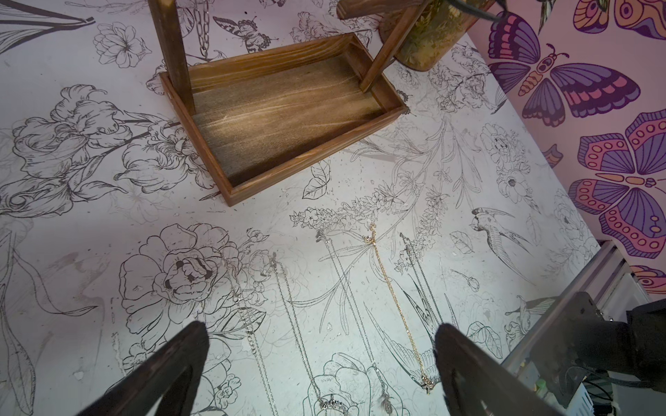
Identify whether the end effector should move up or down in the wrist image to point at the jewelry display stand seen at (271,109). Tell me briefly. Answer: In the picture, up.
how far forward along the gripper's axis is the jewelry display stand seen at (271,109) relative to the finger tips
Tell me briefly. Answer: Approx. 11.2 in.
Lateral shift needed to align the end effector with the jewelry display stand seen at (271,109)? Tell me briefly. Answer: Probably 2.8 in left.
